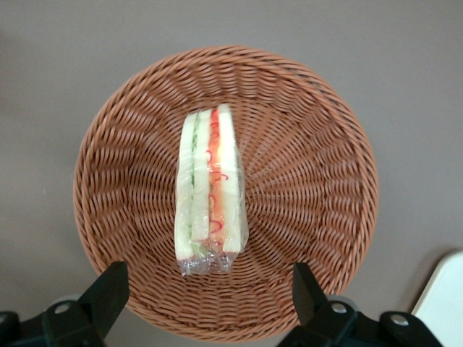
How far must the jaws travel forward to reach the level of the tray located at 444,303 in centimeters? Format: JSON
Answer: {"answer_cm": 15.9}
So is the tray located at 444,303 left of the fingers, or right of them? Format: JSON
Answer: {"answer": "right"}
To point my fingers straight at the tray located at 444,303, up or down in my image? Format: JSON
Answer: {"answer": "down"}
